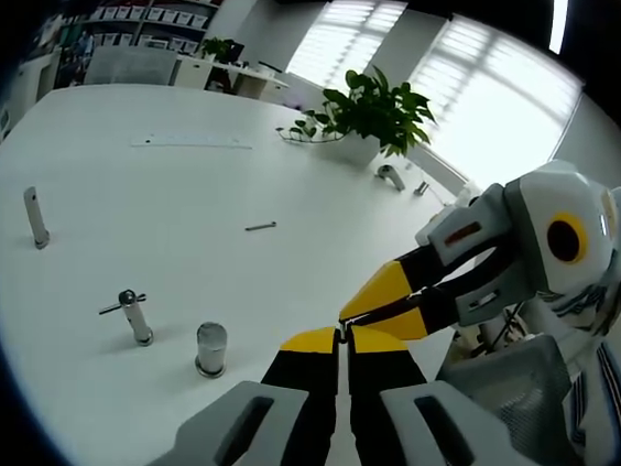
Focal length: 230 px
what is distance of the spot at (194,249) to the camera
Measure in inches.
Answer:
I'd estimate 9.7 inches.
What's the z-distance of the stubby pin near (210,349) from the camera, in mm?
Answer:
117 millimeters, roughly.
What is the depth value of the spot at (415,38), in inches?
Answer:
Depth: 70.7 inches.
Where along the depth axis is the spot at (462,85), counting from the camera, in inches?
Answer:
Roughly 64.7 inches from the viewpoint.
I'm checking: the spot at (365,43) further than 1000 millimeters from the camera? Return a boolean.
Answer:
true
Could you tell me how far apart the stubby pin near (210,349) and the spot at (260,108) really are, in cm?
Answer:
The distance is about 100.2 centimeters.
